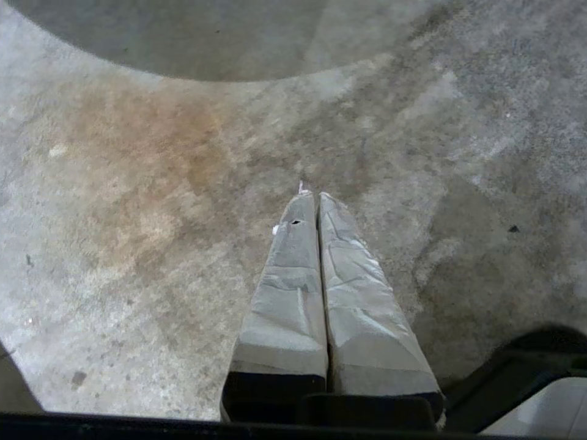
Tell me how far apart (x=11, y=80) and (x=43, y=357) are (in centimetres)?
42.5

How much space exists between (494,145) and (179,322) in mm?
531

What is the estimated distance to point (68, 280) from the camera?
0.58m

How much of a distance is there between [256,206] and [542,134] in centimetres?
43.1

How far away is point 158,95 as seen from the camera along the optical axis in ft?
1.93

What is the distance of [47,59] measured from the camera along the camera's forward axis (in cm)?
59.1

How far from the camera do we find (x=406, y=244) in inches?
22.98

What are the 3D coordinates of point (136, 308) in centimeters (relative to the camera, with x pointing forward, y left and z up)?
(57.6, 23.4, -13.2)

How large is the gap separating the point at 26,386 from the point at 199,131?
463 mm

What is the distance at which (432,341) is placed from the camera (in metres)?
0.58

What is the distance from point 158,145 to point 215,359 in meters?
0.33

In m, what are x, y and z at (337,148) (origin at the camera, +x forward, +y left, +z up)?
(0.588, -0.063, 0.104)

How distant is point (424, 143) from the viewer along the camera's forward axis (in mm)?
590

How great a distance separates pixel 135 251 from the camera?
0.58 meters

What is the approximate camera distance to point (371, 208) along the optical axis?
58.5 centimetres

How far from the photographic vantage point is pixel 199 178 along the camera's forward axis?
0.58 m

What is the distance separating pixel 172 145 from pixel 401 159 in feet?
1.11

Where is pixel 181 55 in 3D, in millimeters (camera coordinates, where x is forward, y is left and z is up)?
(592, 169, 248)
